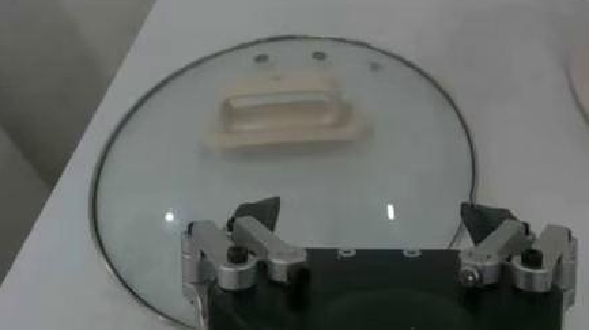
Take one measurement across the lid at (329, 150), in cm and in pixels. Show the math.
Actual span ≈ 28.3 cm
Opposite edges: (93, 225), (457, 110)
Span in the image = √((457 - 93)² + (225 - 110)²) = 382 px
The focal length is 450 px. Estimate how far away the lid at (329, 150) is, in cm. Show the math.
Distance from the camera = focal length · actual span / span in the image = 450 · 28.3 / 382 = 33.3 cm
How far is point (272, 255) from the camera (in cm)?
14.6
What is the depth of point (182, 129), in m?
0.359
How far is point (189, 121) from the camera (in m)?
0.366
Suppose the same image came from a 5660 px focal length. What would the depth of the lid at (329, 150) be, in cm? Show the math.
Distance from the camera = focal length · actual span / span in the image = 5660 · 28.3 / 382 = 419.3 cm
